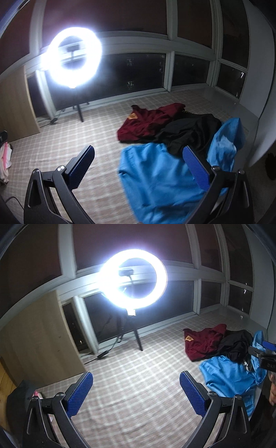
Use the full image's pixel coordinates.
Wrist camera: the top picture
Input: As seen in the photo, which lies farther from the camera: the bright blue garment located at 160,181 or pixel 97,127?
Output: Pixel 97,127 is farther.
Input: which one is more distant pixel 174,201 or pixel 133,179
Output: Pixel 133,179 is further away.
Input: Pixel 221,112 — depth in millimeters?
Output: Depth: 591 mm.
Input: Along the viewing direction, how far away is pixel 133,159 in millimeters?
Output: That's 321 mm.
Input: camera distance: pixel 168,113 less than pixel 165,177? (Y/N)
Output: N
